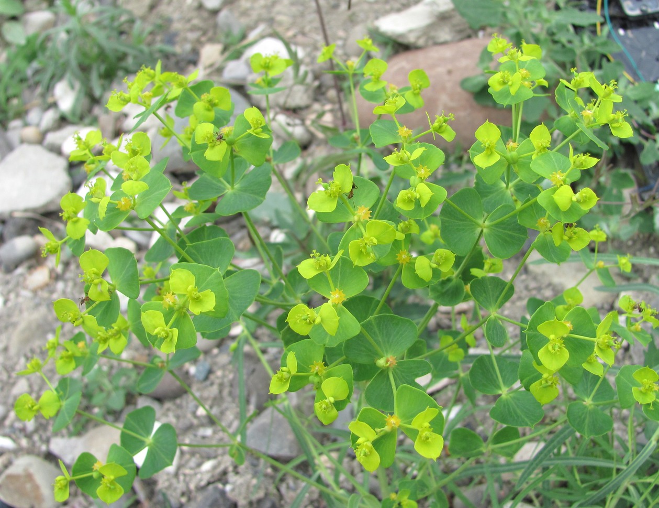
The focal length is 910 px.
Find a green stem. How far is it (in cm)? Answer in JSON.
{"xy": [268, 255], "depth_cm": 30.4}
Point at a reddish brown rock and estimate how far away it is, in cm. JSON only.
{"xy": [443, 89], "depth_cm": 47.2}
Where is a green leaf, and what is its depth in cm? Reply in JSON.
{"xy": [381, 338], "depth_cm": 28.4}
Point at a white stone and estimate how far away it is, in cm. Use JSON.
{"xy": [84, 444], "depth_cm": 41.2}
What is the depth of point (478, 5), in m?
0.459
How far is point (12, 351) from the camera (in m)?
0.453
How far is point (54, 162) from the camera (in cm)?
52.5
